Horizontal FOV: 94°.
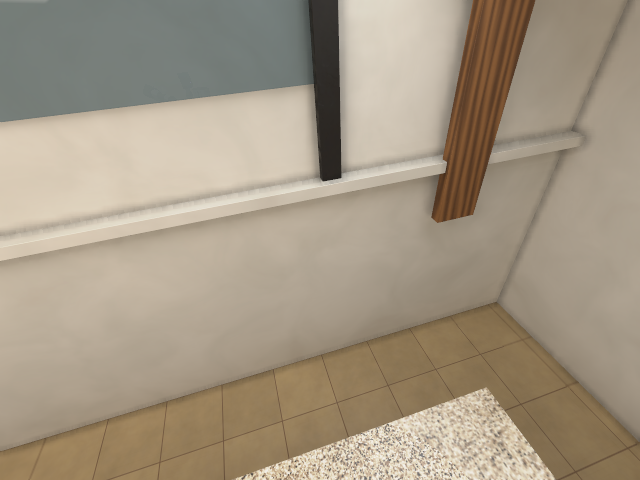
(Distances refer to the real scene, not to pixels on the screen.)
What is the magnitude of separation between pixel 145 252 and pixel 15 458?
4.905 ft

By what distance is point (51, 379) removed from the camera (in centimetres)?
143.6

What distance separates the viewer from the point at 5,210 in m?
0.974

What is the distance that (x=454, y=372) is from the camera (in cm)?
181.6

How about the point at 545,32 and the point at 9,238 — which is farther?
the point at 545,32

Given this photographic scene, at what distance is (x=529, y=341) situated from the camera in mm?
1949

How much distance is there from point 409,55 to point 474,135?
0.412 m

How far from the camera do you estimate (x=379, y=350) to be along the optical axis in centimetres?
196.4

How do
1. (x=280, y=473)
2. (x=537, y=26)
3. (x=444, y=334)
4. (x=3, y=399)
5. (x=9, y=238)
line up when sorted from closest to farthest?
(x=280, y=473)
(x=9, y=238)
(x=537, y=26)
(x=3, y=399)
(x=444, y=334)

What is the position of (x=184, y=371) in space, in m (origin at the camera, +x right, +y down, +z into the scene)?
(-0.758, 0.736, 1.676)

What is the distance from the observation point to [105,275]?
3.957ft

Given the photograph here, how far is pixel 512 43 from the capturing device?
1.035 meters

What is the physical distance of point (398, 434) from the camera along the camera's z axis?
91.9 cm

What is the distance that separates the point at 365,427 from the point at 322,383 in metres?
0.337

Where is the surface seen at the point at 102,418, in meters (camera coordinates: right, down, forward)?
(-1.240, 1.017, 1.706)

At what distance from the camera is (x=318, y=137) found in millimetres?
1108

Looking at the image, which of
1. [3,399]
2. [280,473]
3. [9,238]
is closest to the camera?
[280,473]

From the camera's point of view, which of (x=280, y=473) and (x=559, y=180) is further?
(x=559, y=180)

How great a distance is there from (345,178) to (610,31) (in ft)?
4.078

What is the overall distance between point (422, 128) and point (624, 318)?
4.383ft

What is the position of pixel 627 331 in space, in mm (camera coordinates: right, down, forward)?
(1463, 435, 1424)

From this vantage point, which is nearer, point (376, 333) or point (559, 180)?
point (559, 180)

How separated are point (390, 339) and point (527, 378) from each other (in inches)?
31.56
